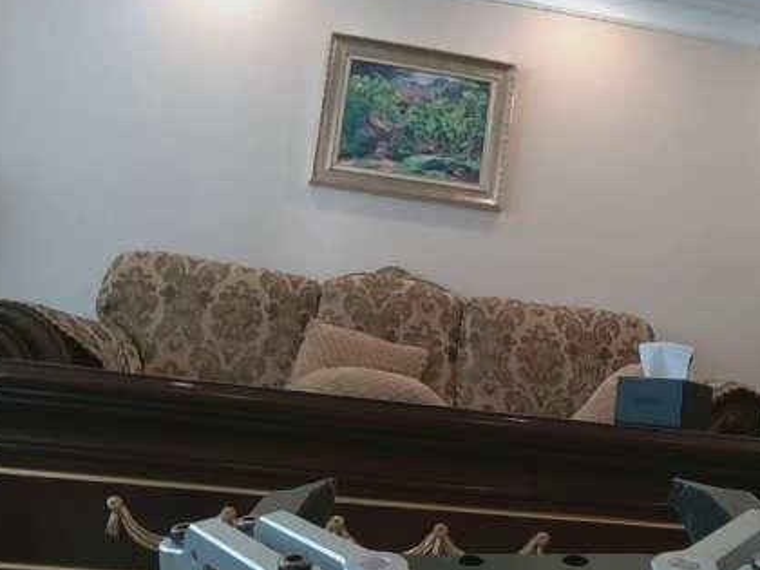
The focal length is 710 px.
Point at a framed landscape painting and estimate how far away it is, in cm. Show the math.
Position in the image: (411, 120)
Edges: (322, 108), (506, 135)
Apparent size = sqrt((506 - 322)^2 + (135 - 108)^2) = 186 px
Physical size: about 78.4 cm
Distance = focal length * physical size / apparent size = 710 * 78.4 / 186 = 299.3 cm
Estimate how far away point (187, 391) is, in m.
0.684
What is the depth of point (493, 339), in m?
2.629
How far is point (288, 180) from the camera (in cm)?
290.8
